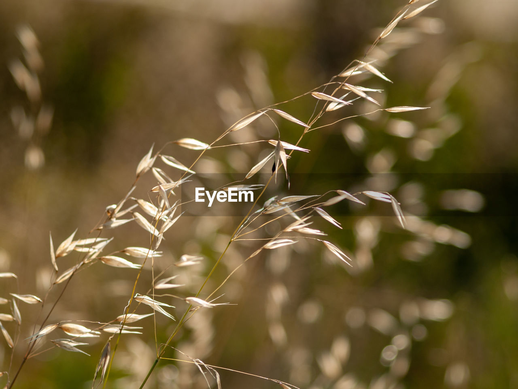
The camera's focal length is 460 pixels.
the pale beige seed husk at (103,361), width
roughly 5 millimetres

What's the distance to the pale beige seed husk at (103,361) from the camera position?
roughly 204 millimetres

